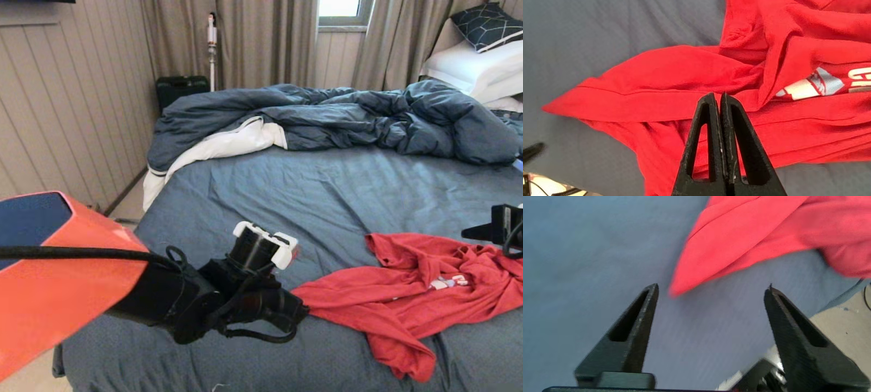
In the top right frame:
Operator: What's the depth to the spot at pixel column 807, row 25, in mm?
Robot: 297 mm.
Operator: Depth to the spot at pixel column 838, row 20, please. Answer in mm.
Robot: 286 mm.
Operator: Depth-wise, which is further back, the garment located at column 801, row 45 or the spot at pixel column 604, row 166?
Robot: The spot at pixel column 604, row 166.
